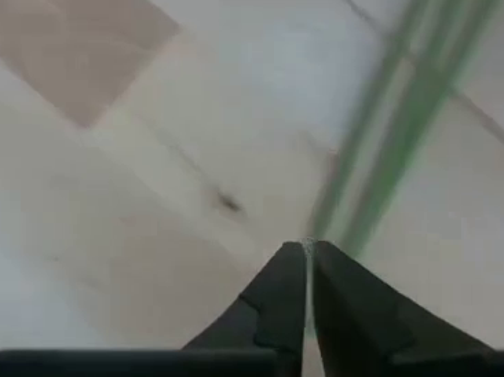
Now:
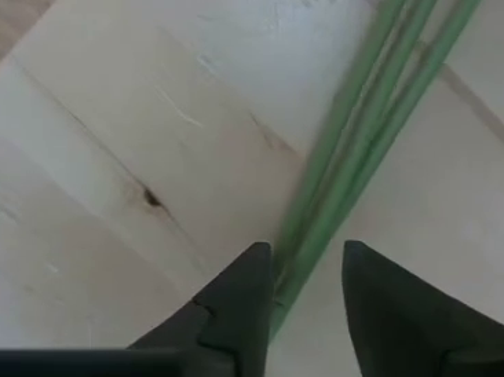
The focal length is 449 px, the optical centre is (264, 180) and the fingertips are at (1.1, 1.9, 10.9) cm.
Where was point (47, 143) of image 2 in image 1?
[148, 164]
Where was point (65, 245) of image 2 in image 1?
[161, 244]
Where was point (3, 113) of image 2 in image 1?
[114, 142]
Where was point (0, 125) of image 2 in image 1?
[112, 151]
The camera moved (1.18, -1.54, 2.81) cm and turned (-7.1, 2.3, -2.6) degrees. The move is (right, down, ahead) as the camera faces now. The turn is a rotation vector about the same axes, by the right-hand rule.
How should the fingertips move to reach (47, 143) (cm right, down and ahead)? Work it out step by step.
Same point in image 1: (148, 164)
Lens distortion: small
Without the rotation = (148, 164) rotated by (7.1, -2.3, 2.6) degrees = (129, 101)
Shift in x = 129 - 47 = 82 px
Pixels from centre = 129 - 264 = -135 px
Depth = (focal length · move right - pixels from centre · move ahead) / shift = (449 · 1.18 - (-135) · 2.81) / 82 = (529.82 - (-379.35)) / 82 = 909.17 / 82 = 11.1 cm
Right of the camera = (x - centre x) · depth / focal length = (47 - 264) · 11.1 / 449 = -5.4 cm
Down from the camera = (y - centre y) · depth / focal length = (143 - 180) · 11.1 / 449 = -0.9 cm
From the fingertips = (right, down, depth) - fingertips = (-5.4, -0.9, 11.1) - (1.1, 1.9, 10.9) = (-6.5, -2.8, 0.2) cm
Between the fingers? no
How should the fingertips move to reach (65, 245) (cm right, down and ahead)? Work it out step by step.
Same point in image 1: (161, 244)
Lens distortion: small
Without the rotation = (161, 244) rotated by (7.1, -2.3, 2.6) degrees = (141, 183)
Shift in x = 141 - 65 = 76 px
Pixels from centre = 141 - 264 = -123 px
Depth = (focal length · move right - pixels from centre · move ahead) / shift = (449 · 1.18 - (-123) · 2.81) / 76 = (529.82 - (-345.63)) / 76 = 875.45 / 76 = 11.5 cm
Right of the camera = (x - centre x) · depth / focal length = (65 - 264) · 11.5 / 449 = -5.1 cm
Down from the camera = (y - centre y) · depth / focal length = (245 - 180) · 11.5 / 449 = 1.7 cm
From the fingertips = (right, down, depth) - fingertips = (-5.1, 1.7, 11.5) - (1.1, 1.9, 10.9) = (-6.2, -0.2, 0.6) cm
Between the fingers? no
